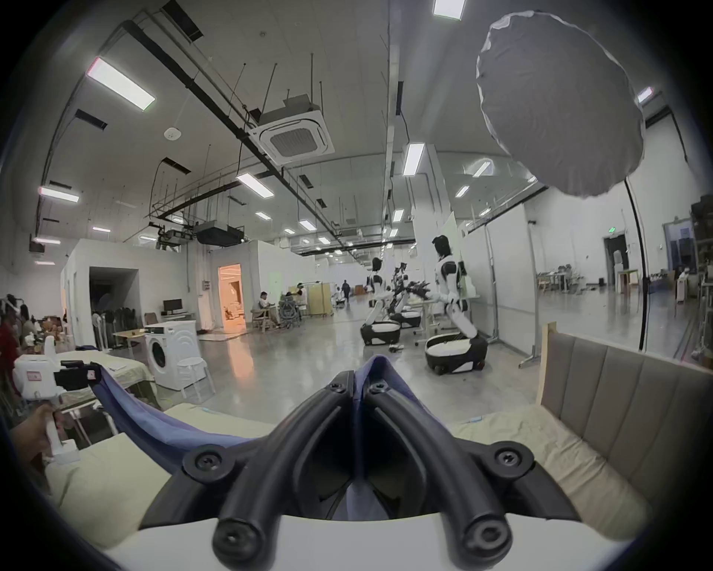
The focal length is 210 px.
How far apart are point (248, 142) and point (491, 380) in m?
4.738

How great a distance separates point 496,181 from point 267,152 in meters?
8.236

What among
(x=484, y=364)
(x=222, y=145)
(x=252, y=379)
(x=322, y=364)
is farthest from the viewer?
(x=222, y=145)

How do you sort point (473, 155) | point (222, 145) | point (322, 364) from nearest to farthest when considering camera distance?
point (322, 364) < point (222, 145) < point (473, 155)

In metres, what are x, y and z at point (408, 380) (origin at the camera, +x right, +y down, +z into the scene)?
(0.590, 1.066, 2.183)

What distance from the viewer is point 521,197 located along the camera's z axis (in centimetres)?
647.4

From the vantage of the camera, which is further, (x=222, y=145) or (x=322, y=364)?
(x=222, y=145)

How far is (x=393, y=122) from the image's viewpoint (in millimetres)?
3405

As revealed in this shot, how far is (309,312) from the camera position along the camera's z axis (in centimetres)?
773.2

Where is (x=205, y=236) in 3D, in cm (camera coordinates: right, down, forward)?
(-510.8, -165.4, 589.5)

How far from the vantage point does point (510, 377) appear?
5.458 ft

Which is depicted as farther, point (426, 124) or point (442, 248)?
point (426, 124)

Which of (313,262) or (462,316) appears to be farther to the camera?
(313,262)

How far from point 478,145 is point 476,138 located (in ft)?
1.581

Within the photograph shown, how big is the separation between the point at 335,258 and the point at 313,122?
6.195 meters

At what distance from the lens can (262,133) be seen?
7.383ft

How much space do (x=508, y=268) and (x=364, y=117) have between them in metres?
4.906

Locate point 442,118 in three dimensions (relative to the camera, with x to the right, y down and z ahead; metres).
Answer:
(2.345, -4.554, 4.281)

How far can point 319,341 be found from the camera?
4.655m

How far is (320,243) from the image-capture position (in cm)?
840.7

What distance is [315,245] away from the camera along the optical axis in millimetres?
8440

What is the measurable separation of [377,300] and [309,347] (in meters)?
1.729

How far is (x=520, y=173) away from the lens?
230.22 inches
